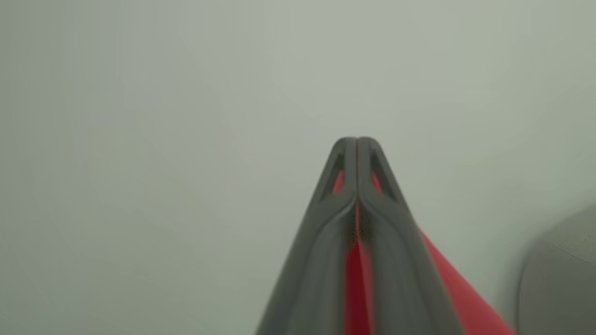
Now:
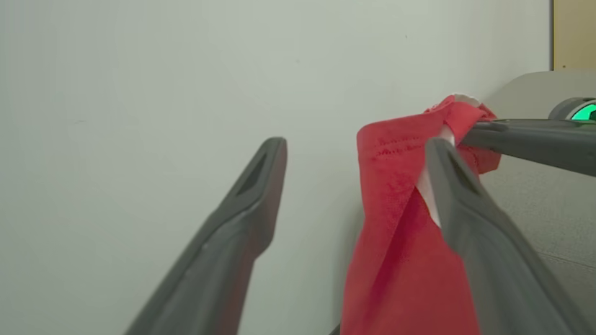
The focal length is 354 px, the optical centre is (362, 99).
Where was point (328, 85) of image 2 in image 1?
[513, 107]
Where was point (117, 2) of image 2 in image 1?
[353, 19]
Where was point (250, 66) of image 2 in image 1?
[444, 81]
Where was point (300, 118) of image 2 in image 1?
[481, 136]
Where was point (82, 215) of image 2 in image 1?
[305, 187]
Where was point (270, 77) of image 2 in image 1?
[460, 93]
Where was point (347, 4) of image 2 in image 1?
[540, 28]
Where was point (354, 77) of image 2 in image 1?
[539, 102]
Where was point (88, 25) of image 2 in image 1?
[331, 36]
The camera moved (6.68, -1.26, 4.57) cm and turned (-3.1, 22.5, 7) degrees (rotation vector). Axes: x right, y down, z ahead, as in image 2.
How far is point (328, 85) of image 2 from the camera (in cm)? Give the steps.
In image 1: (513, 107)
Lens distortion: small
Without the rotation = (513, 107) rotated by (3.1, -22.5, -7) degrees = (365, 79)
Shift in x = 365 − 328 = 37 px
Pixels from centre = 365 − 362 = 3 px
Depth = (focal length × move right − pixels from centre × move ahead) ÷ shift = (354 × 6.68 − 3 × 4.57) ÷ 37 = (2364.72 − 13.71) ÷ 37 = 2351.01 ÷ 37 = 63.5 cm
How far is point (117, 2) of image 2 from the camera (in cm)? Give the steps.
In image 1: (353, 19)
Lens distortion: too large to triangulate
Depth by eye ≈ 39.5 cm
